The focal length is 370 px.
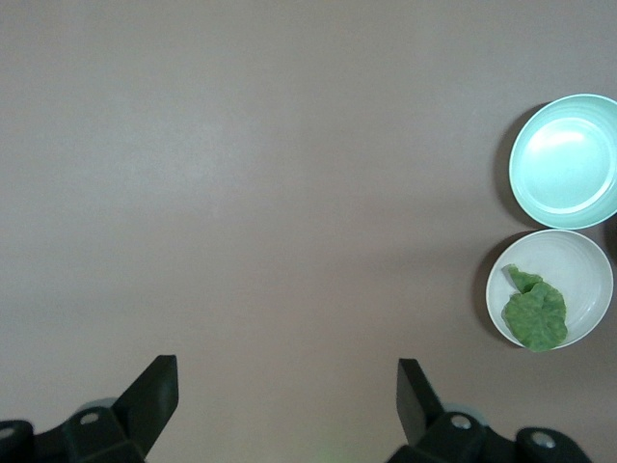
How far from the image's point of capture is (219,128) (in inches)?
22.47

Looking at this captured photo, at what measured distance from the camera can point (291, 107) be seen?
1.851 feet

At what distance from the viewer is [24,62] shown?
55.8 centimetres

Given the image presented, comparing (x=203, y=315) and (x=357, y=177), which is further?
(x=203, y=315)

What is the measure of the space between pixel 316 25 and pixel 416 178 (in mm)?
272

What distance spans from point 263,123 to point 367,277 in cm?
29.1

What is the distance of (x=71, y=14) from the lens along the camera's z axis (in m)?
0.546

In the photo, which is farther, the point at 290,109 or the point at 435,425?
the point at 290,109

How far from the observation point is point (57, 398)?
2.133 ft

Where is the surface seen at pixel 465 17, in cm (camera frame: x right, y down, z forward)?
(22.4, -31.8, 54.0)

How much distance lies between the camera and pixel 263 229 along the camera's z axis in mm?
596

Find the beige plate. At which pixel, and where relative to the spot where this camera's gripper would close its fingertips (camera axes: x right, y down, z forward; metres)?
[577, 265], offset (0.438, -0.014, 0.430)

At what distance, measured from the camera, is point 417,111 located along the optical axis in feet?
1.847

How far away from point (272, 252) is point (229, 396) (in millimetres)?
268

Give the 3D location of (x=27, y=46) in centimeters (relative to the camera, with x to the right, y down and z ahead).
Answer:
(-42.4, -28.2, 55.4)

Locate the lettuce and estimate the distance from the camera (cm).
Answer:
(534, 311), 58.9 cm

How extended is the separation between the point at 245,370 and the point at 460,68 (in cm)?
59.1

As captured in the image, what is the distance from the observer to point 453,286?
0.609m
